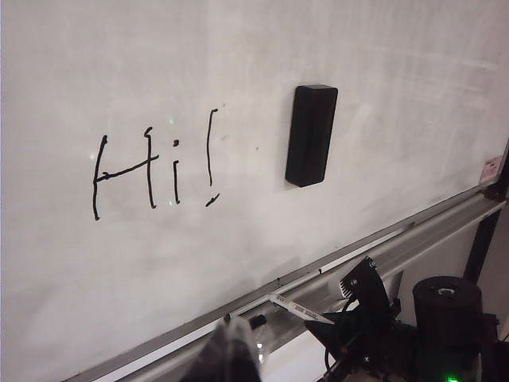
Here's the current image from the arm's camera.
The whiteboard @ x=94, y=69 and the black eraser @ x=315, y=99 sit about 23.3 centimetres from each other.
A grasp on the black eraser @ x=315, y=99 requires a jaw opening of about 5.1 centimetres.
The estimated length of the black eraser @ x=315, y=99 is 12.4 centimetres.
